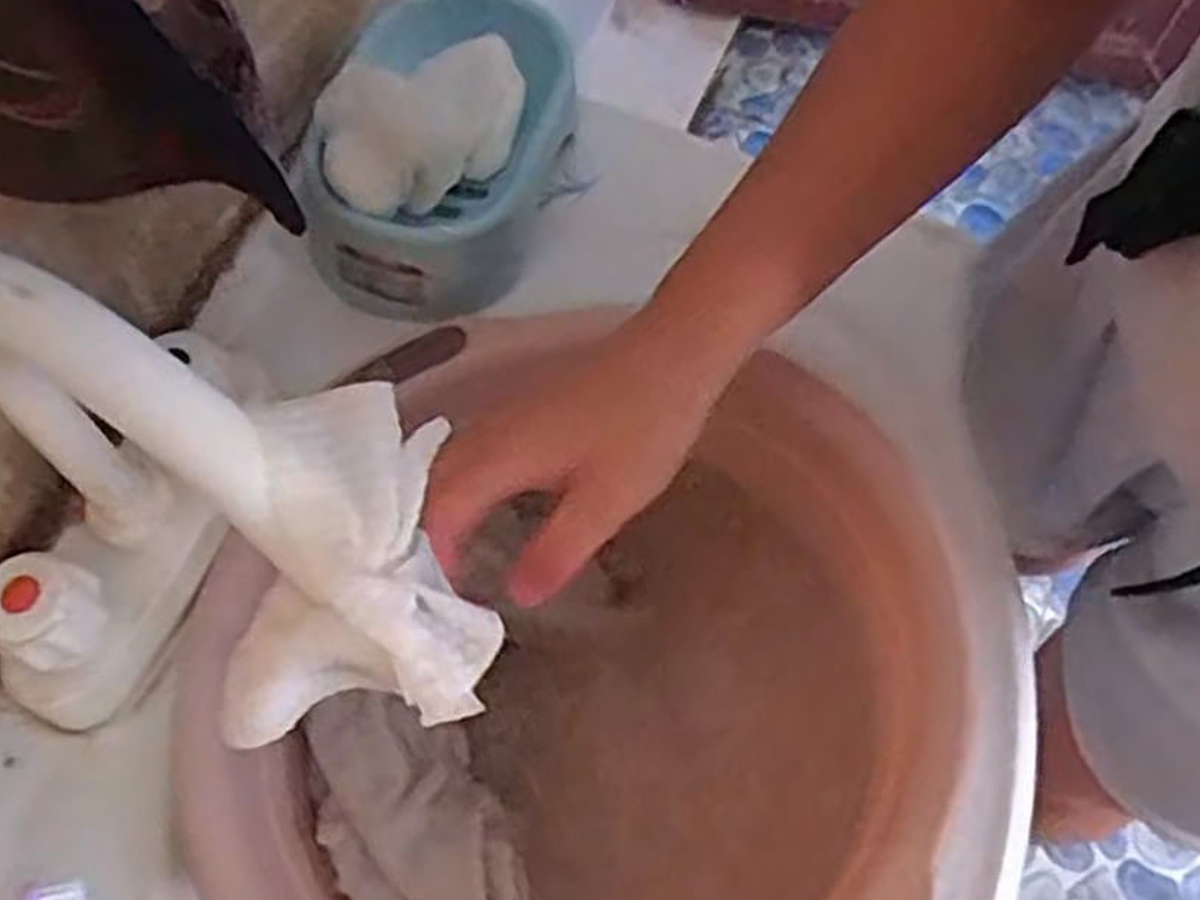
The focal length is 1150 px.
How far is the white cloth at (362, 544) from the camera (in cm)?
26.1
